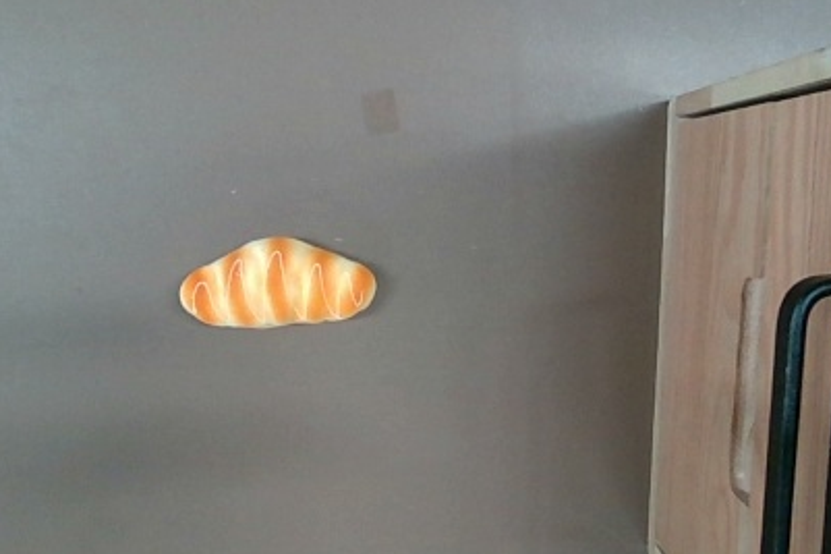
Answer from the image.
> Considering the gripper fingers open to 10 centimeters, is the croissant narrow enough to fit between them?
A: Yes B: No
A
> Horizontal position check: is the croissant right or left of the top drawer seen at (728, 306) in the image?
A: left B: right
A
